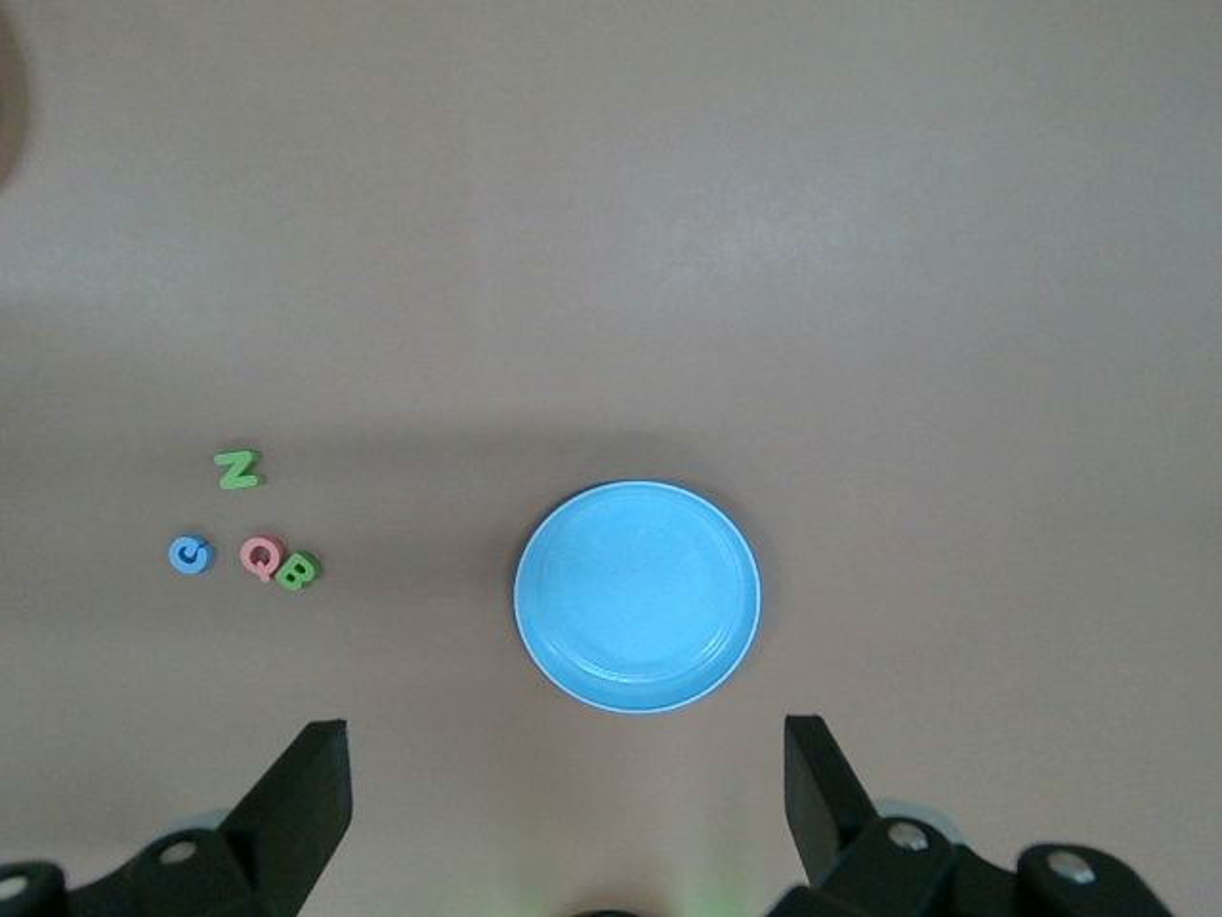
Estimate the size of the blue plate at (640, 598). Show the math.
Real size ≈ 19.9 cm
Edges: (514, 597), (760, 597)
Apparent size = 760 − 514 = 246 px
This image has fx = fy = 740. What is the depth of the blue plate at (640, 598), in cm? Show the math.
Depth = focal length × real size / apparent size = 740 × 19.9 / 246 = 59.9 cm
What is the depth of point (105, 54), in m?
0.54
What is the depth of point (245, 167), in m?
0.56
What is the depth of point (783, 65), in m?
0.54
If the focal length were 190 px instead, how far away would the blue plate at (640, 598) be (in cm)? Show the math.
Depth = focal length × real size / apparent size = 190 × 19.9 / 246 = 15.4 cm
